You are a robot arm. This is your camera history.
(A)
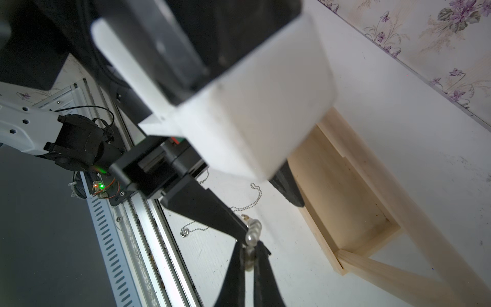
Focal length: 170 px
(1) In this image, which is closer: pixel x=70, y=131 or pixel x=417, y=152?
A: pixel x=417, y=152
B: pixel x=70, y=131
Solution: B
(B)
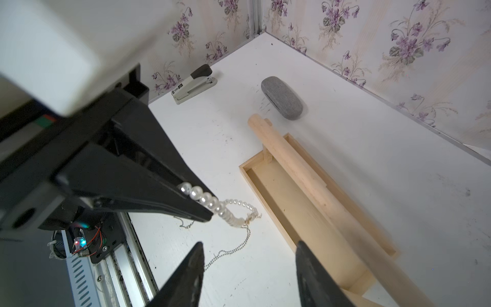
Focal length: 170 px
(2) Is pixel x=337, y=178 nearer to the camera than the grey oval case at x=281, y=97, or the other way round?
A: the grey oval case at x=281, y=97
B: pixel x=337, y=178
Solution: B
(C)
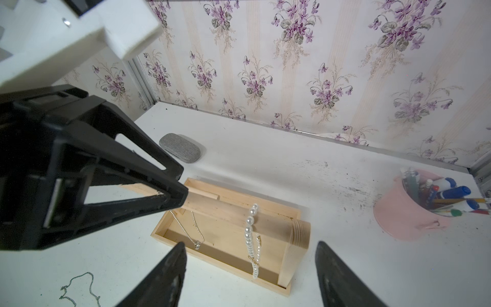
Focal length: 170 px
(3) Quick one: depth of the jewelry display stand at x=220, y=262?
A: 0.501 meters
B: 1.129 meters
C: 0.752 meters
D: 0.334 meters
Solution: D
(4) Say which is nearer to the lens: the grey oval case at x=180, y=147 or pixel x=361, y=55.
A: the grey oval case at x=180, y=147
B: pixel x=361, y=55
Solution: B
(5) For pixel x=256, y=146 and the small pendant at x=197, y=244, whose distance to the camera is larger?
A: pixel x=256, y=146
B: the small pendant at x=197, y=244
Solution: A
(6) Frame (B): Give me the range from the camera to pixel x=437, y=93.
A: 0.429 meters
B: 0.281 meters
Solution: A
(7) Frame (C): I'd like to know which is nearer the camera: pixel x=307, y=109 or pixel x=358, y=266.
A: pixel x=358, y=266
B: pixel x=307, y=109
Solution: A
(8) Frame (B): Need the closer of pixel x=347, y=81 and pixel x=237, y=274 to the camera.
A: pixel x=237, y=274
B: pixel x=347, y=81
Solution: A
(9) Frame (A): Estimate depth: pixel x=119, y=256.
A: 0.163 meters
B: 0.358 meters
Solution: B
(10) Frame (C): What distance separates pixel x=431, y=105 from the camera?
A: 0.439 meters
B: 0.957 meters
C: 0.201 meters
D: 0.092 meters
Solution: A
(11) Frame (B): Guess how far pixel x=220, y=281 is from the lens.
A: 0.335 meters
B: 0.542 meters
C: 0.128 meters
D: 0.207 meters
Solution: A
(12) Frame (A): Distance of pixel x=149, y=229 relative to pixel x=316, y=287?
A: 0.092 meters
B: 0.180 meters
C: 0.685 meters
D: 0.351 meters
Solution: D
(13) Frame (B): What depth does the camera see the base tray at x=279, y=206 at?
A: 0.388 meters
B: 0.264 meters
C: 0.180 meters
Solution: A
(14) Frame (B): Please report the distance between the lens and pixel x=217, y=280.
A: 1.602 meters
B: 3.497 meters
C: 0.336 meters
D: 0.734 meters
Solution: C
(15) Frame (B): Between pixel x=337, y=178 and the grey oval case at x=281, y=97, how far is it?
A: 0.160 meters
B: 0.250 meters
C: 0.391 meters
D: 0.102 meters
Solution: B
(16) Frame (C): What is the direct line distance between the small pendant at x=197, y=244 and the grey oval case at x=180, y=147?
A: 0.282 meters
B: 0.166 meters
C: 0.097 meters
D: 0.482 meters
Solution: A
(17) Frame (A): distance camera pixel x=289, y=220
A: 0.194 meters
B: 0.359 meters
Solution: B
